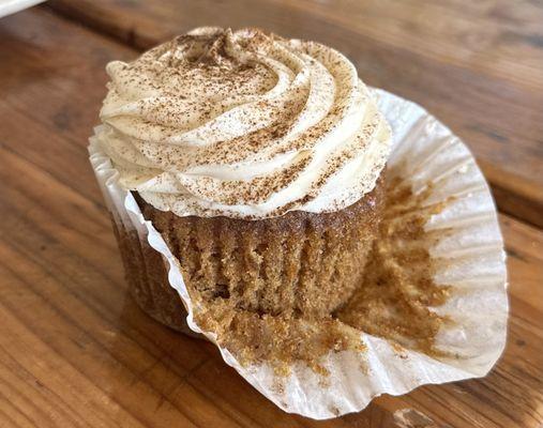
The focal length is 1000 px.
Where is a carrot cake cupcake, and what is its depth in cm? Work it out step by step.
Location: (246, 171)
Opposite edges: (171, 41), (330, 312)
Apparent size = √((330 − 171)² + (312 − 41)²) = 314 px
True size ≈ 7.5 cm
Depth = focal length × true size / apparent size = 1000 × 7.5 / 314 = 23.9 cm
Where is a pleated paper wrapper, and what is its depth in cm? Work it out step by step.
Location: (458, 273)
Opposite edges: (189, 311), (503, 257)
Apparent size = √((503 − 189)² + (311 − 257)²) = 319 px
True size ≈ 8.1 cm
Depth = focal length × true size / apparent size = 1000 × 8.1 / 319 = 25.4 cm
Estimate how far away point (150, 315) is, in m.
0.260
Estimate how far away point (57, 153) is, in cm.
31.1
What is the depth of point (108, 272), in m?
0.271
